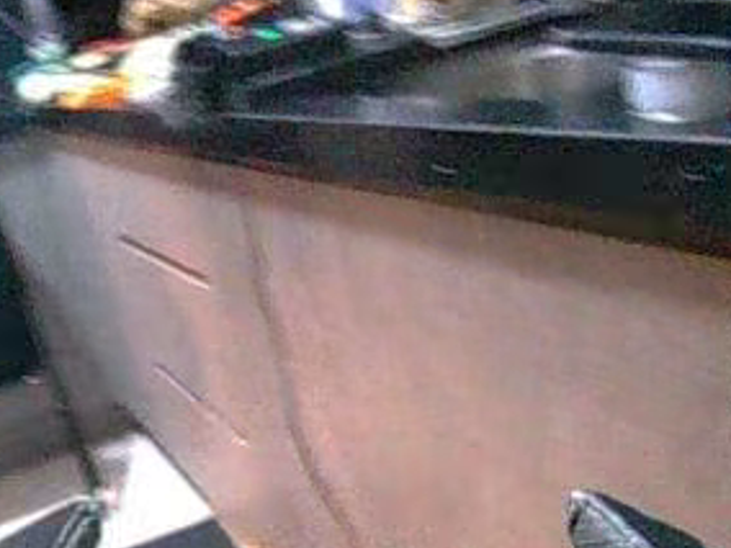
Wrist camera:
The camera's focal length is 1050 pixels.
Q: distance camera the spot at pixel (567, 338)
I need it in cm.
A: 73
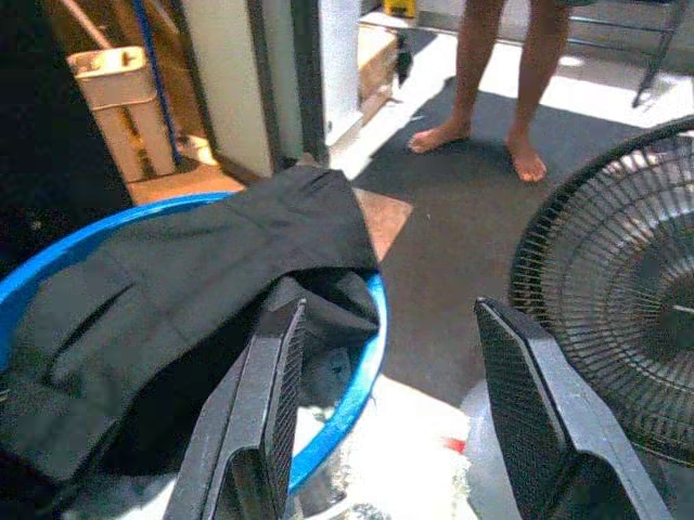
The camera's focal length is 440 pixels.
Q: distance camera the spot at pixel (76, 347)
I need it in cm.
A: 24
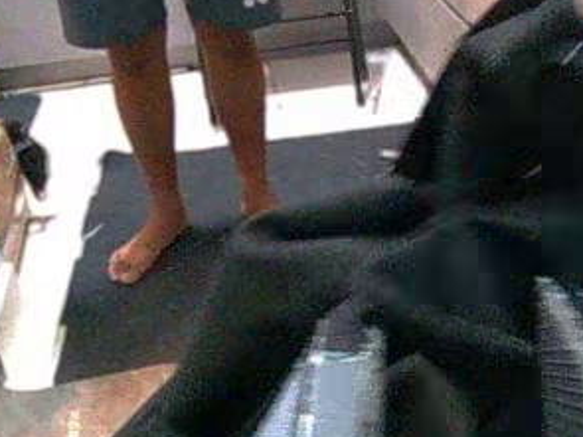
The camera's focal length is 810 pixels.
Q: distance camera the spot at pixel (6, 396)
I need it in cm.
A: 123
